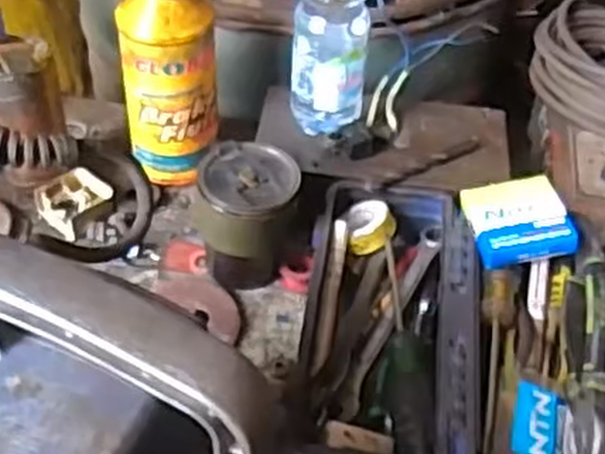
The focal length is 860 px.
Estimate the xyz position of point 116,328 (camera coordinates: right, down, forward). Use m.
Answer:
(-0.076, 0.042, 0.361)

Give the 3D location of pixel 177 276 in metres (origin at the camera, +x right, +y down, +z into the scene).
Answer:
(-0.110, 0.043, 0.770)

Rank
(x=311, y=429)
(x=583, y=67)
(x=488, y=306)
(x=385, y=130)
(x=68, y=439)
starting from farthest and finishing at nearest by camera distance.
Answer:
(x=583, y=67) > (x=385, y=130) > (x=488, y=306) > (x=311, y=429) > (x=68, y=439)

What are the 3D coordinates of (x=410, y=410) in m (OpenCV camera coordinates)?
(0.078, 0.131, 0.620)

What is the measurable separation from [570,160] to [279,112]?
31.5 centimetres

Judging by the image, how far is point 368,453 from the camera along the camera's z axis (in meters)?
0.604

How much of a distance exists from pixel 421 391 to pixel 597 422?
12.8cm

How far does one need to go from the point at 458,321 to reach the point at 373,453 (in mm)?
128

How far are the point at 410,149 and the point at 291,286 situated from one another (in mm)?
169

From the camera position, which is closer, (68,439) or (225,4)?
(68,439)

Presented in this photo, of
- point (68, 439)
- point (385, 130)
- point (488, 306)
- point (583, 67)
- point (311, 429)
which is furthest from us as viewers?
point (583, 67)

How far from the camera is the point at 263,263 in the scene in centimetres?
76.3

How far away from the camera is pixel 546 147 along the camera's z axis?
948 mm

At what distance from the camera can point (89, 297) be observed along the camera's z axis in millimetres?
366

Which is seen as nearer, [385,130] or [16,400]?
[16,400]

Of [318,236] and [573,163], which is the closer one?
[318,236]

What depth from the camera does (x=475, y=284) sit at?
0.698 meters

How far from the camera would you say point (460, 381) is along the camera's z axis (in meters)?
0.631

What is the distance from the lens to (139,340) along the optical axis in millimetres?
361

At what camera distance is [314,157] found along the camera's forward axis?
0.783 meters

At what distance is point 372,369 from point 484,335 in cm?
9.2

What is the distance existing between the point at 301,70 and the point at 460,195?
7.01 inches

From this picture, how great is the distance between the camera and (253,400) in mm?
371
